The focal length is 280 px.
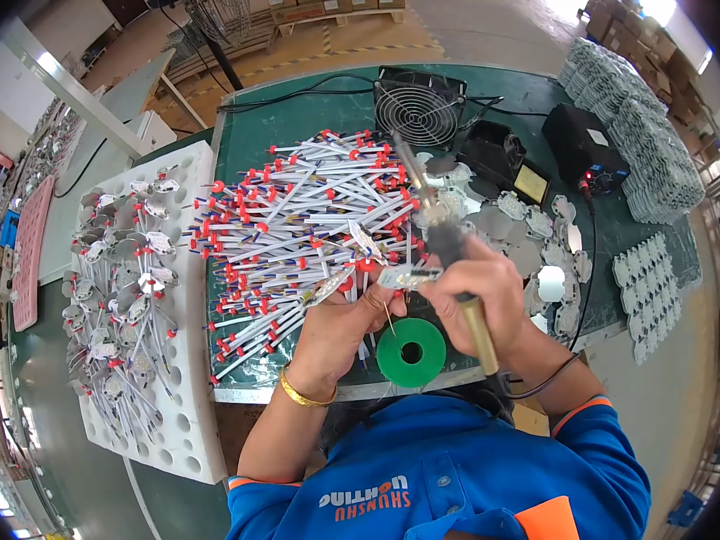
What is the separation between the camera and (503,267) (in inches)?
5.54

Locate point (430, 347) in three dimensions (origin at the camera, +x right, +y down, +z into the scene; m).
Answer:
(0.070, 0.076, 0.258)

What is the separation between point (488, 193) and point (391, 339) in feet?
0.81

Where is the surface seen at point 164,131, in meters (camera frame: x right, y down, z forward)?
(-0.555, -0.403, 0.567)

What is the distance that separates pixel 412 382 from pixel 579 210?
0.40m

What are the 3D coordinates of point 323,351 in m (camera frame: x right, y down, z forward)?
(-0.029, 0.065, 0.212)

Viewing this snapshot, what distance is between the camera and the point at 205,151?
391mm

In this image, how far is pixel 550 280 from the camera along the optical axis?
310 millimetres

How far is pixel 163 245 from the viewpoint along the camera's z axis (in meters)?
0.32

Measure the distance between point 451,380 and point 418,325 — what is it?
4.45 inches

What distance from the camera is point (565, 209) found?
0.35 meters

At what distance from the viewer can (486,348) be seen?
17.5cm

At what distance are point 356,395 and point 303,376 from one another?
5.00 inches

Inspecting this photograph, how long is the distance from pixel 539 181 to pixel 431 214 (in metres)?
0.20

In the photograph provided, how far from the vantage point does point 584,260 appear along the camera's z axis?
329 millimetres

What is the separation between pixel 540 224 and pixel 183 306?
512 mm

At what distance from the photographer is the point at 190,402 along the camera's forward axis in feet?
0.94

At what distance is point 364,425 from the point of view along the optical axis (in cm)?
38.1
